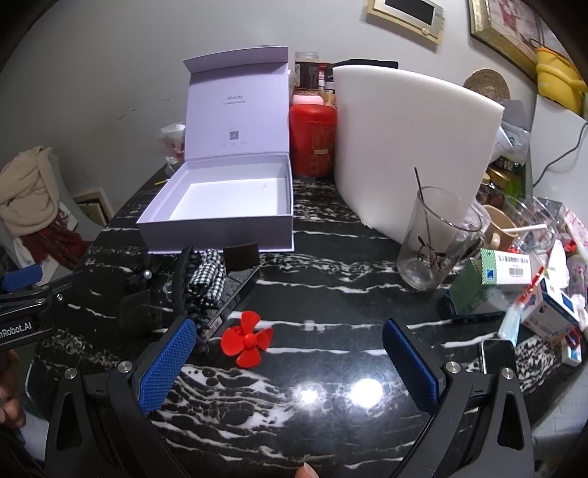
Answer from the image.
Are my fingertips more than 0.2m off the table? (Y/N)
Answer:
N
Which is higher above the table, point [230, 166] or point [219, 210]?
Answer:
point [230, 166]
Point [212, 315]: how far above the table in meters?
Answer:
0.020m
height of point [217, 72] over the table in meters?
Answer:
0.245m
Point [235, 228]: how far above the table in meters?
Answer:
0.041m
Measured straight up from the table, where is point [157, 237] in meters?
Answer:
0.030m
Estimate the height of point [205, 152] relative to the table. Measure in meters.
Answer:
0.072m
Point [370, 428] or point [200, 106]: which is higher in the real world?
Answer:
point [200, 106]
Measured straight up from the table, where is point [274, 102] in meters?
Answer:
0.162m
